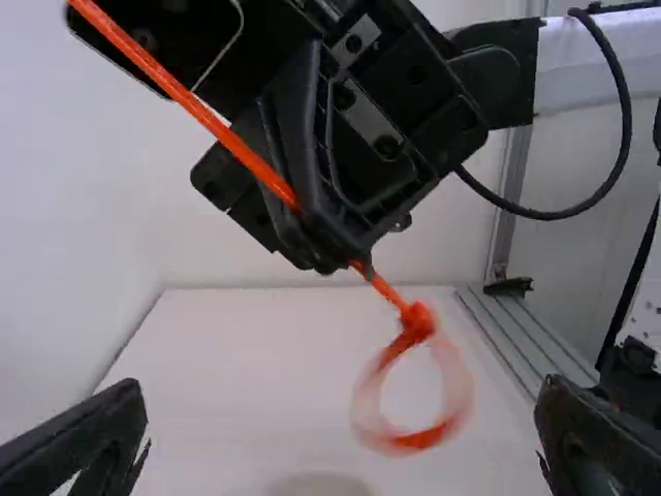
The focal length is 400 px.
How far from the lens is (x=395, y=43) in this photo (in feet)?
0.466

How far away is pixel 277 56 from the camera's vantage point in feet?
0.481

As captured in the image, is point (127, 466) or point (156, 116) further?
point (156, 116)

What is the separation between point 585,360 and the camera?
657 millimetres

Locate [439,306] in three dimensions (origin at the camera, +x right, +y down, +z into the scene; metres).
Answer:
(0.222, 0.121, 0.897)

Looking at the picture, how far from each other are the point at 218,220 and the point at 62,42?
0.417 m

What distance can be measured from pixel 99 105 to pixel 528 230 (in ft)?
3.015

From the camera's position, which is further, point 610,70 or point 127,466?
point 610,70

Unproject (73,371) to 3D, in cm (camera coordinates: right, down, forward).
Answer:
(-39.5, 17.8, 59.4)

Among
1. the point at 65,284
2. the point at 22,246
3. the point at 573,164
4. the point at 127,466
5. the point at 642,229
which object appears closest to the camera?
the point at 127,466

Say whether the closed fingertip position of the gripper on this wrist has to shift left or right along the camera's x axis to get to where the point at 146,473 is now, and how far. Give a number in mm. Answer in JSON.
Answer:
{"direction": "left", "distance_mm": 238}

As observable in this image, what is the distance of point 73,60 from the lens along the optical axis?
2.043 feet

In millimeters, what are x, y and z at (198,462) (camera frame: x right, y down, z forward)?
(-178, 267, 507)

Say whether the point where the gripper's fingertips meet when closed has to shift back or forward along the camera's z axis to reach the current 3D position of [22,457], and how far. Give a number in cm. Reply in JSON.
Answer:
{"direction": "back", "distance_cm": 3.4}

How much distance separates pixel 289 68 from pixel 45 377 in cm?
59.9

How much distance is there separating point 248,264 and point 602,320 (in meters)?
0.934

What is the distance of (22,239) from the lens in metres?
0.499

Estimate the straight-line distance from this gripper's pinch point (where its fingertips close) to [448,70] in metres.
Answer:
0.118

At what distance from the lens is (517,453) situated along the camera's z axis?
0.527m

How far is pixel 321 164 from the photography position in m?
0.095

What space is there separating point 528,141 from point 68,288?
2.911 feet

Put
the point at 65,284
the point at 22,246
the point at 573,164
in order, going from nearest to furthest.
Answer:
the point at 22,246 < the point at 65,284 < the point at 573,164

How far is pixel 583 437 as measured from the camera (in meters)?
0.077

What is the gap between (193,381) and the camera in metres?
0.649

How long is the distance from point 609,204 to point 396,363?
654mm

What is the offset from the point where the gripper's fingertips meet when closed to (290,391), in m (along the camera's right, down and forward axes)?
(-0.077, 0.185, 0.540)

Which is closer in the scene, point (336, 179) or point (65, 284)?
point (336, 179)
